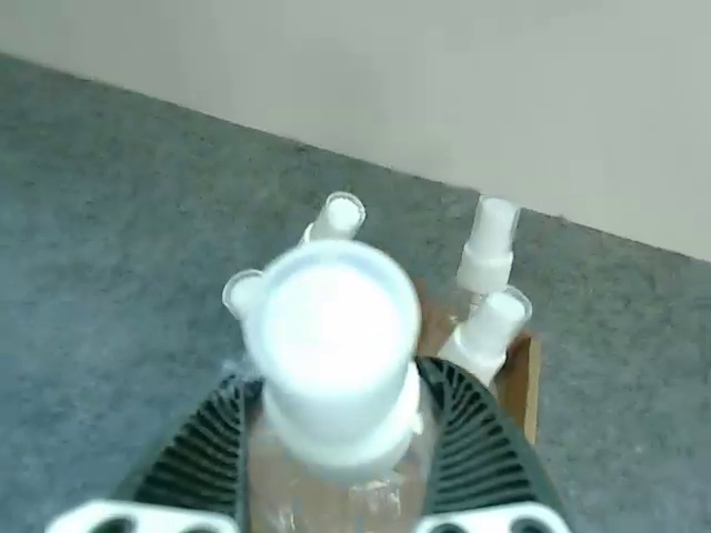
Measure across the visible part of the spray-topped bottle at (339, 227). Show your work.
Real size ~ 1.8 cm
Edge pixels: (319, 213), (354, 237)
Size in the image = sqrt((354 - 319)**2 + (237 - 213)**2) = 42 px
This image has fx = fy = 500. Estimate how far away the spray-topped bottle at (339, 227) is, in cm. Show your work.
Distance = focal length * real size / size in the image = 500 * 1.8 / 42 = 21.4 cm
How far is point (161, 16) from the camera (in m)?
0.426
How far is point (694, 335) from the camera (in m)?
0.348
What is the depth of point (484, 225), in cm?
21.1
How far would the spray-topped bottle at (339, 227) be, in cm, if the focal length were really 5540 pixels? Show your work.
Distance = focal length * real size / size in the image = 5540 * 1.8 / 42 = 237.4 cm
